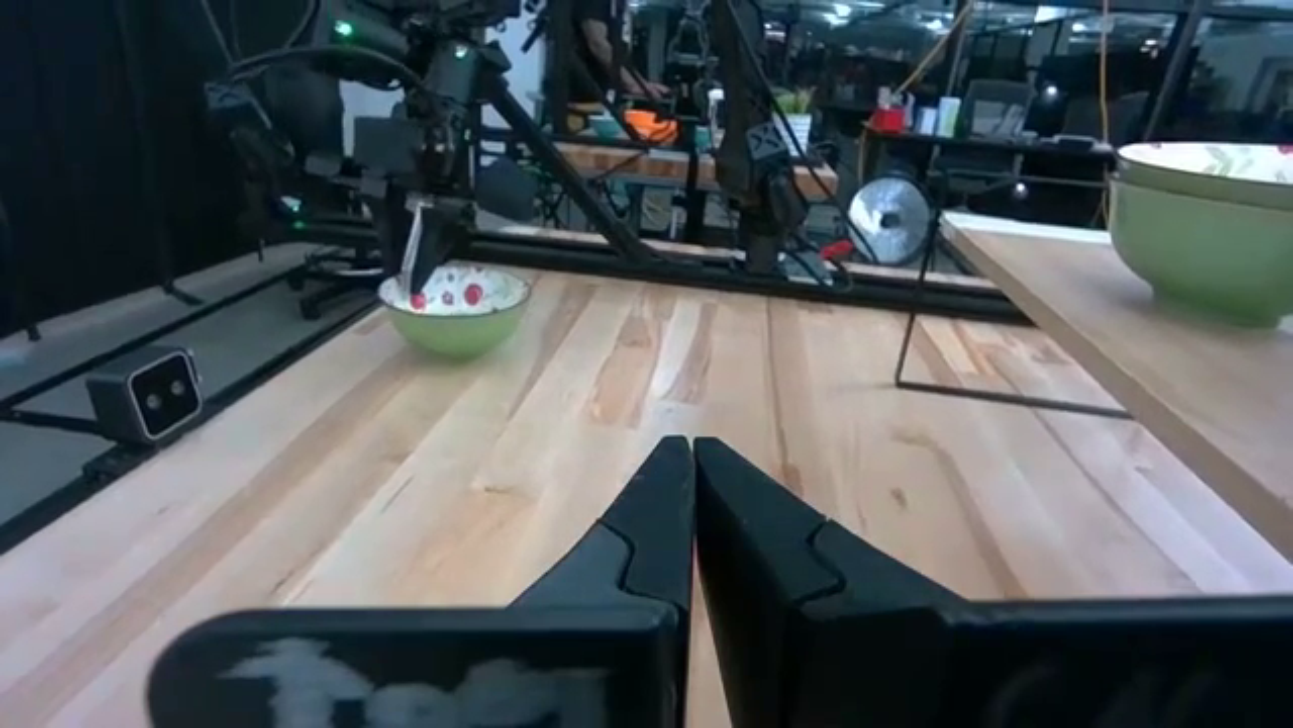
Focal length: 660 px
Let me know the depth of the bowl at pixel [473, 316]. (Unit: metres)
approx. 0.512 metres
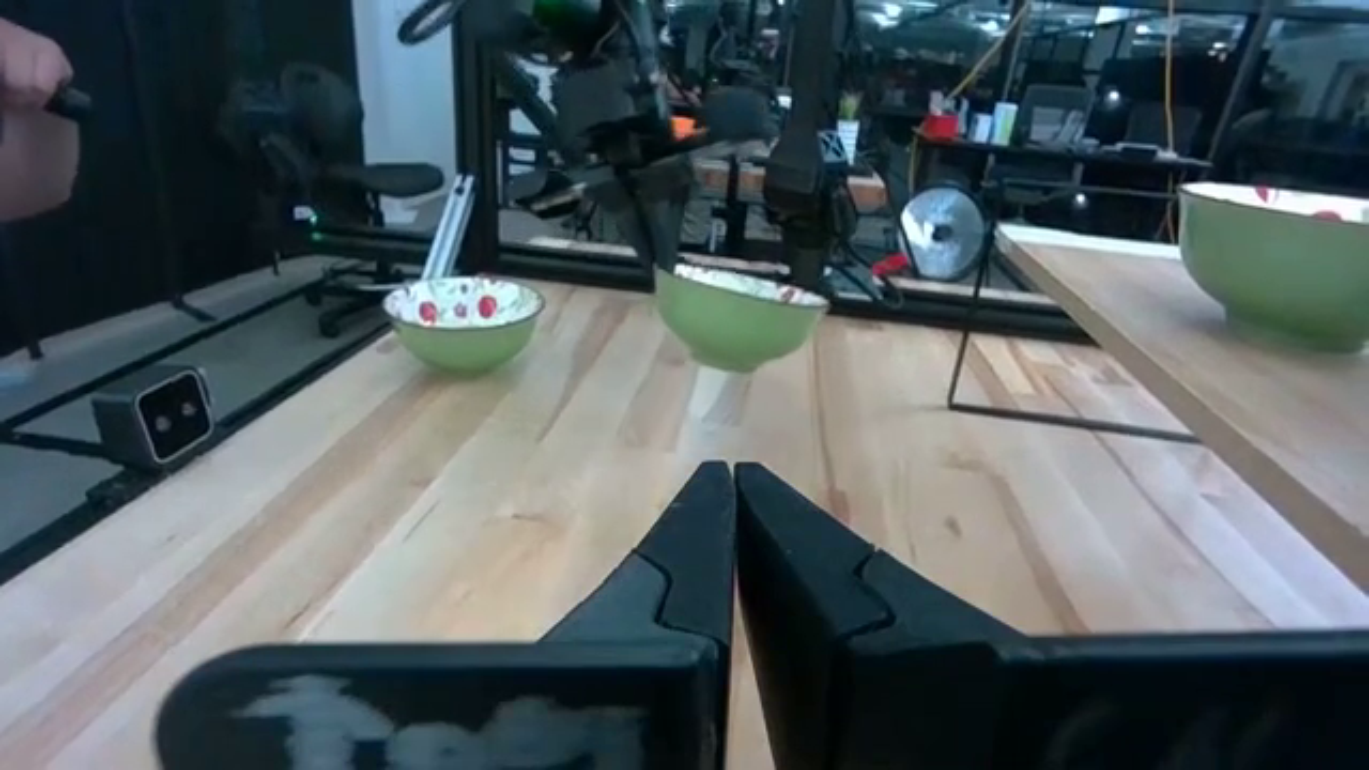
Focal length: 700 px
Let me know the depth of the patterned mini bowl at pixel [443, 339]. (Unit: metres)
approx. 0.499 metres
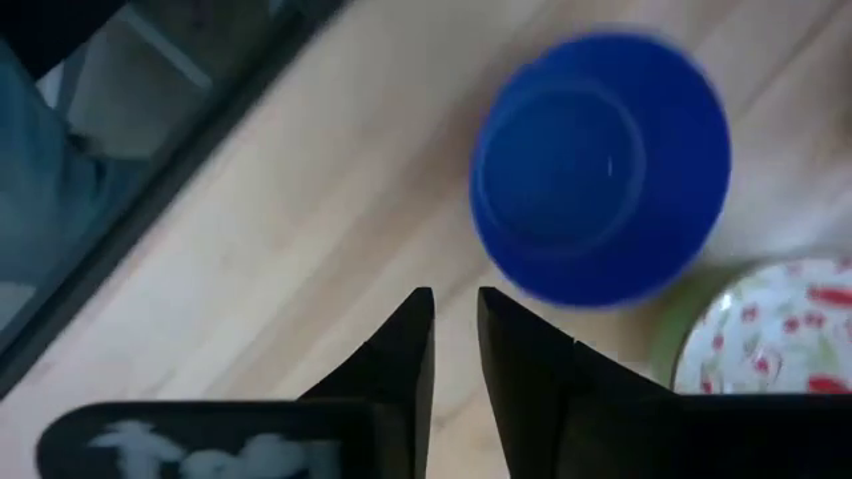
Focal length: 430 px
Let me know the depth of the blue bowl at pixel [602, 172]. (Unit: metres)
approx. 0.229 metres
